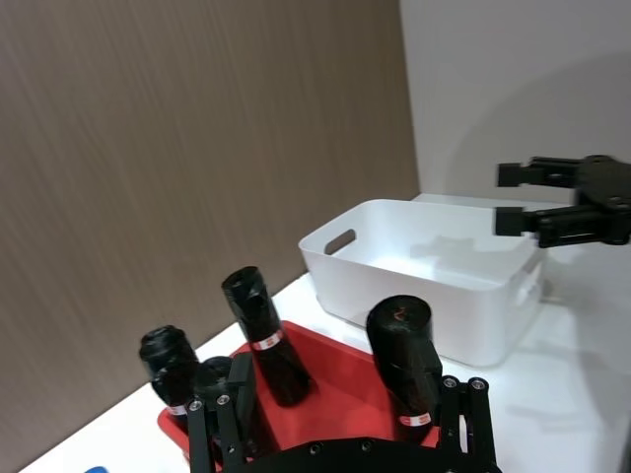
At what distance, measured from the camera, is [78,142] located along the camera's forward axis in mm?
432

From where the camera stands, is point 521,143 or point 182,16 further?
point 521,143

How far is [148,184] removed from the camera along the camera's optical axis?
49.4cm

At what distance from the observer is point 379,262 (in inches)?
26.51

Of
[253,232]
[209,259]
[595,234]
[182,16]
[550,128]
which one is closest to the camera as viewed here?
[595,234]

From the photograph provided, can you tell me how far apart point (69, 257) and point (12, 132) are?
5.60 inches

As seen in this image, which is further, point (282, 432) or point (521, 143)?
point (521, 143)

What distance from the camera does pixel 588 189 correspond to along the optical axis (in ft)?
0.789

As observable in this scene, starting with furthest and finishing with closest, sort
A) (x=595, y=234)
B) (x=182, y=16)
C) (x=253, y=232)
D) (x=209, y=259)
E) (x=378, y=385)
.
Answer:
(x=253, y=232) → (x=209, y=259) → (x=182, y=16) → (x=378, y=385) → (x=595, y=234)

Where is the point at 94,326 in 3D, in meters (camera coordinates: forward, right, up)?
(0.469, -0.272, -0.116)

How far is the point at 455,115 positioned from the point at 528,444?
65.1 centimetres

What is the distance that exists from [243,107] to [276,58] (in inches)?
4.03

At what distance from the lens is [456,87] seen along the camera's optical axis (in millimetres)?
792

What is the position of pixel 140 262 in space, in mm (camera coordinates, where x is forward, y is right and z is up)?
(500, -229, -40)

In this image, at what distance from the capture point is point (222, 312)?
23.71 inches

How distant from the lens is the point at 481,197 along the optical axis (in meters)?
0.856

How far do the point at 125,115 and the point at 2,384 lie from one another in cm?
32.5

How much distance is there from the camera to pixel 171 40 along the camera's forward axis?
1.603 ft

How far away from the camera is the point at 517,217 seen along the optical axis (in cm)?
24.1

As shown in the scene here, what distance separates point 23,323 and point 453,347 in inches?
18.78

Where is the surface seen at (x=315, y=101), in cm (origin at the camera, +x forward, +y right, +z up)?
(67.7, -0.3, 22.8)

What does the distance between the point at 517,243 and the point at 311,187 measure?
1.133ft

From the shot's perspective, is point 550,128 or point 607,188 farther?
point 550,128
